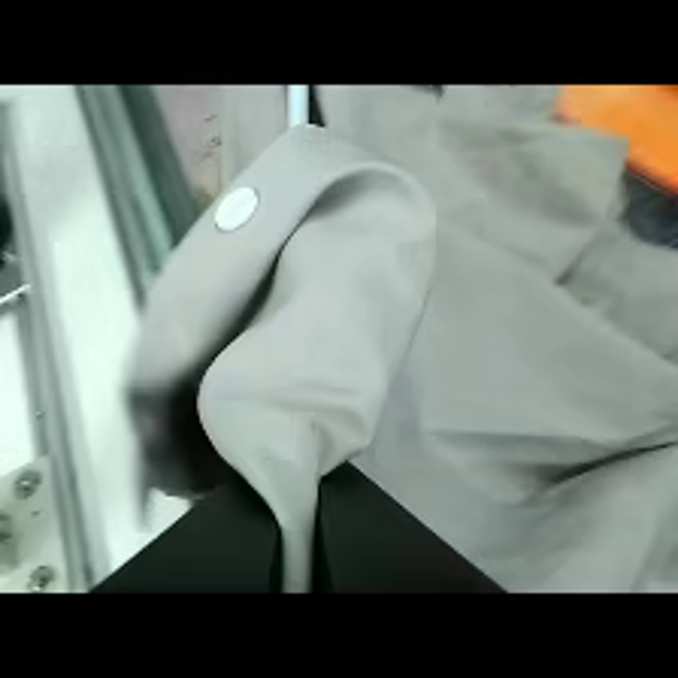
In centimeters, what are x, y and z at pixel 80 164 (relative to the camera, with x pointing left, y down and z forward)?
(20.8, -20.5, 67.4)

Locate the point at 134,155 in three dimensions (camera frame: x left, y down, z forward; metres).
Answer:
(0.150, -0.207, 0.652)

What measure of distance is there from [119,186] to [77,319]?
0.481 feet

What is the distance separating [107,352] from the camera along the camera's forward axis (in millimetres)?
540

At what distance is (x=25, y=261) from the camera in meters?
0.620

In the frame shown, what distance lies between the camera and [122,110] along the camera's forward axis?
2.278 ft

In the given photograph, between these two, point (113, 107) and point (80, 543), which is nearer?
point (80, 543)

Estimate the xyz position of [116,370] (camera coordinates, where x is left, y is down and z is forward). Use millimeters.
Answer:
(135, -4, 528)

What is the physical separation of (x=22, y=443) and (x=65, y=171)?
296 mm

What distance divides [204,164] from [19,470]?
0.301 m

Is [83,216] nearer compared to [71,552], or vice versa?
[71,552]

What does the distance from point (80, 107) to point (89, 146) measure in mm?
72

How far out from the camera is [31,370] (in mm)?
555

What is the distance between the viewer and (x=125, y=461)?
48.4 centimetres

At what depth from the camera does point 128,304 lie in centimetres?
55.8

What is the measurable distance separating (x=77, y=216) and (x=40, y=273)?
0.067 m

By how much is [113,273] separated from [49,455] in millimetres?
166

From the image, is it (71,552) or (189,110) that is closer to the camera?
(71,552)

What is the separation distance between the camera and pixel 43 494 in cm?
48.4

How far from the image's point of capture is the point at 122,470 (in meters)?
0.480

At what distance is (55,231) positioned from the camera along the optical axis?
25.14 inches
